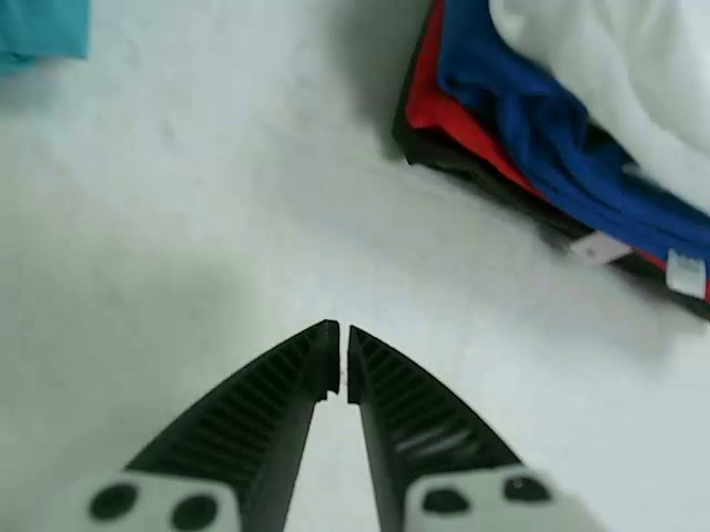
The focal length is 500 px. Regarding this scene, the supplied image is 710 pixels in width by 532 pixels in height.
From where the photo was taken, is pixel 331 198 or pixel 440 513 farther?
pixel 331 198

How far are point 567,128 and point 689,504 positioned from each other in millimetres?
162

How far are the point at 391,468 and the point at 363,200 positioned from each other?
120 millimetres

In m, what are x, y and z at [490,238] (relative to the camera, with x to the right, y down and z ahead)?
(0.050, -0.011, 0.200)

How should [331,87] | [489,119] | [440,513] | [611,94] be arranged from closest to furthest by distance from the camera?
[440,513], [611,94], [489,119], [331,87]

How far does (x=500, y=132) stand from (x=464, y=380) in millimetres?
89

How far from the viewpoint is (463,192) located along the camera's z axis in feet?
0.66

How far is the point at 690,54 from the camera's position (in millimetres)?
120

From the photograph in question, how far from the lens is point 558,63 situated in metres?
0.13

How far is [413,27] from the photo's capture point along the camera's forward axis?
0.696ft

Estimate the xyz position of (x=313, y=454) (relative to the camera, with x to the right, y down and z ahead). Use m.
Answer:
(-0.018, 0.062, 0.163)

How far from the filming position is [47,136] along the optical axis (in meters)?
0.16

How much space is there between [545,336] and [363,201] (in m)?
0.09

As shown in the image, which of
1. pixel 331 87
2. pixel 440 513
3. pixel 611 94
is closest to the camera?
pixel 440 513

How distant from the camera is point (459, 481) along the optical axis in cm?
7.7

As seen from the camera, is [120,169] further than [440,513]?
Yes

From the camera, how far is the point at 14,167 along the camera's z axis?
0.16m

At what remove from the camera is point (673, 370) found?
0.21 m

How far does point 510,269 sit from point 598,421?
2.68 inches

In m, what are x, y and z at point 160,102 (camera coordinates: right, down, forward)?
(-0.071, -0.057, 0.173)

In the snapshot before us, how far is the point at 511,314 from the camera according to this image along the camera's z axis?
196 millimetres

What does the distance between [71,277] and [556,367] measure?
0.17 meters

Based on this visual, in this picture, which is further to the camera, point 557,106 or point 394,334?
point 394,334
